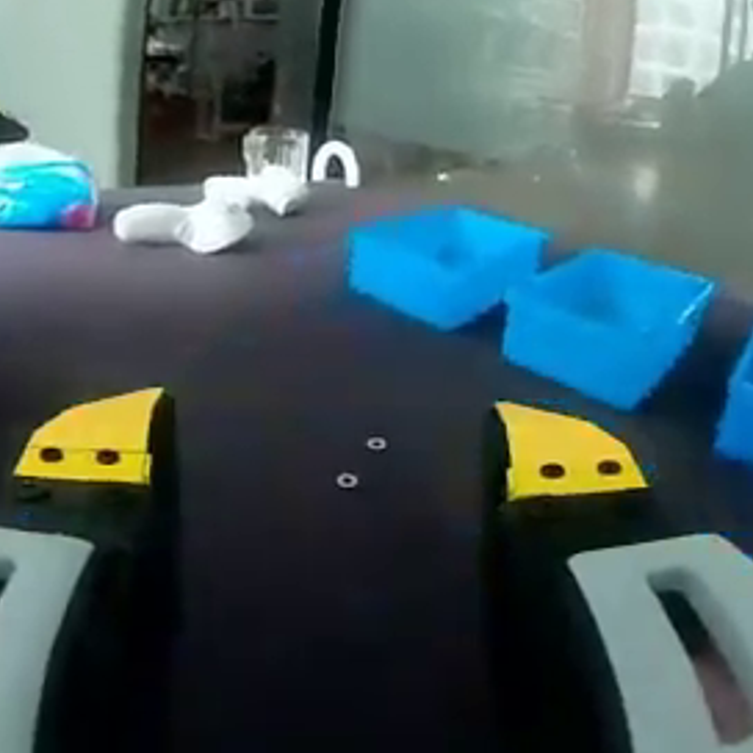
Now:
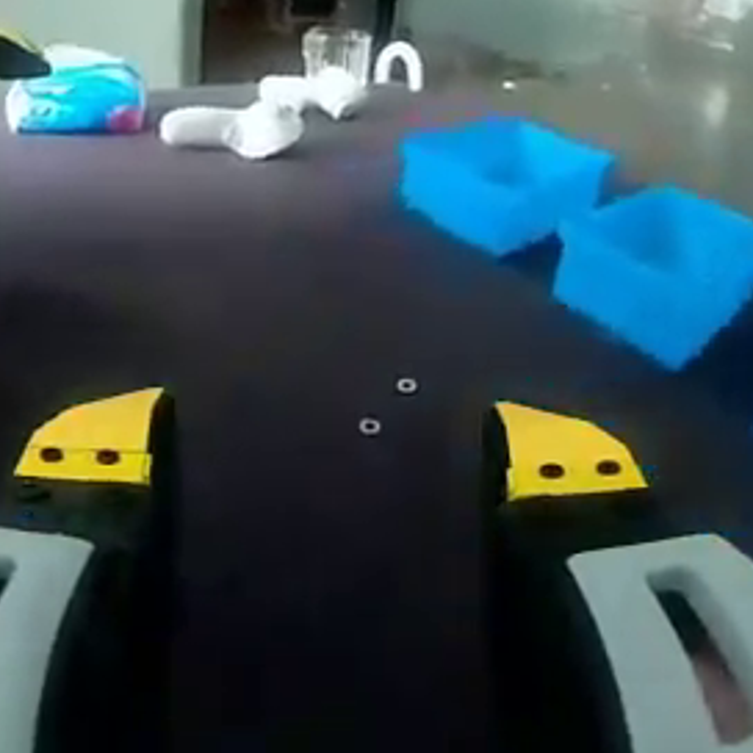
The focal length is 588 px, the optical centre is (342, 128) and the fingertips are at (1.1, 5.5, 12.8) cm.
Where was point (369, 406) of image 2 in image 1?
[344, 463]
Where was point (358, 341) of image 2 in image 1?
[325, 409]
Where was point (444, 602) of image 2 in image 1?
[441, 618]
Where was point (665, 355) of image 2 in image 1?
[616, 399]
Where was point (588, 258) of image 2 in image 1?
[534, 320]
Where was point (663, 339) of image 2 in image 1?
[612, 385]
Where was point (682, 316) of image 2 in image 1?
[628, 364]
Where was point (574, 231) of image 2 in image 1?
[519, 296]
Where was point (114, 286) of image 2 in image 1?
[84, 367]
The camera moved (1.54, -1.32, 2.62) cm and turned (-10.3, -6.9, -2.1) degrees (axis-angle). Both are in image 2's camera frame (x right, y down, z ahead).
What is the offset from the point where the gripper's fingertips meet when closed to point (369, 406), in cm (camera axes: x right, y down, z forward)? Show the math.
Same point in image 1: (344, 463)
Lens distortion: too large to triangulate
Depth by eye ≈ 26.2 cm
Right of the camera ≈ 1.3 cm
Down from the camera ≈ 13.5 cm
From the fingertips = (right, down, depth) - fingertips = (1.3, 13.5, 26.2) - (1.1, 5.5, 12.8) = (0.2, 8.0, 13.4) cm
If I closed now, would that point be between the fingertips? no
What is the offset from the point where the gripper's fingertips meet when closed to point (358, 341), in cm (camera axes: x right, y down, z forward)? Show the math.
Same point in image 1: (325, 409)
Lens distortion: too large to triangulate
Depth by eye ≈ 30.9 cm
Right of the camera ≈ 0.9 cm
Down from the camera ≈ 11.8 cm
From the fingertips = (right, down, depth) - fingertips = (0.9, 11.8, 30.9) - (1.1, 5.5, 12.8) = (-0.2, 6.3, 18.1) cm
If I closed now, would that point be between the fingertips? no
